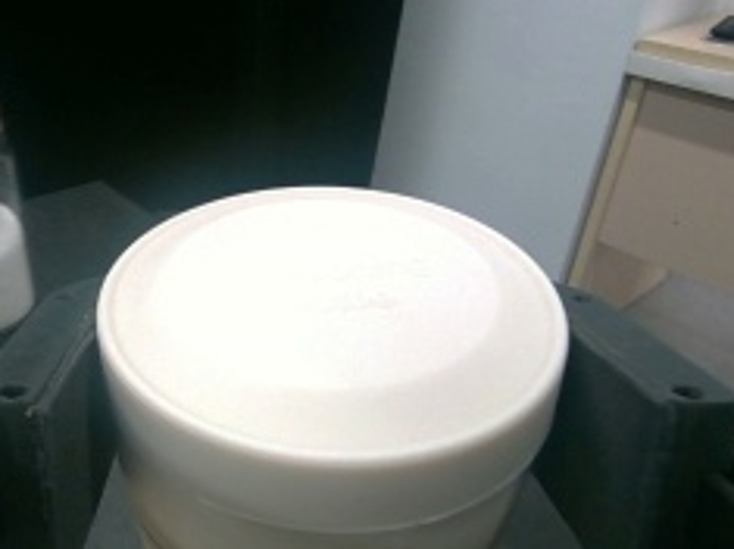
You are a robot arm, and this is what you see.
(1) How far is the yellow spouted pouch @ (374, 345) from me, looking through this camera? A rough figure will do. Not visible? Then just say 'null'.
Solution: null
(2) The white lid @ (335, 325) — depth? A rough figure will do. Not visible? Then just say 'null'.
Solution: 81 mm
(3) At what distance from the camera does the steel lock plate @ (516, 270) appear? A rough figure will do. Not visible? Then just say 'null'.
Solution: null
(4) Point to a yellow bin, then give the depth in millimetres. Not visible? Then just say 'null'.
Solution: null
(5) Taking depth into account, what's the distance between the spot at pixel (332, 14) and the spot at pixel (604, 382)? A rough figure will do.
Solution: 1754 mm
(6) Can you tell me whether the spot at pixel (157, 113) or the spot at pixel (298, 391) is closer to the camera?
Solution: The spot at pixel (298, 391)
